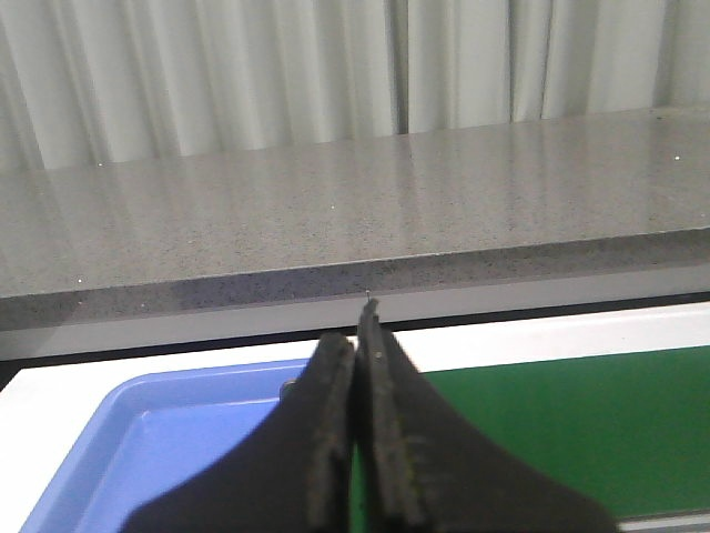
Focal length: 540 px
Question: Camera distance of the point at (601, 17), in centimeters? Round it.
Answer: roughly 114cm

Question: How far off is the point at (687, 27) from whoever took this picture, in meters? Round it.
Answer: roughly 1.15m

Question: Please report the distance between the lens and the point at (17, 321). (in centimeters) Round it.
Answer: roughly 62cm

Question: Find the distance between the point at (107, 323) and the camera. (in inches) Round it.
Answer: roughly 25in

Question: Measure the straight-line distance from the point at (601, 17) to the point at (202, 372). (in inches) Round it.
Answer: roughly 42in

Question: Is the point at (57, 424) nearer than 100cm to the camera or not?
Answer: yes

